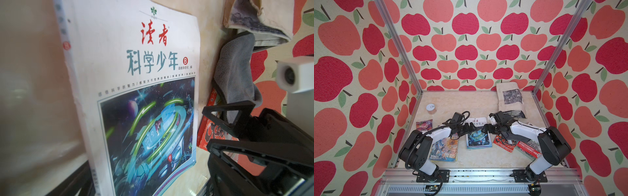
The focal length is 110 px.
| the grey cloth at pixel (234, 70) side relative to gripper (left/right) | right |
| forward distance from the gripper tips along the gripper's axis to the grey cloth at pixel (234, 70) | 8 in |
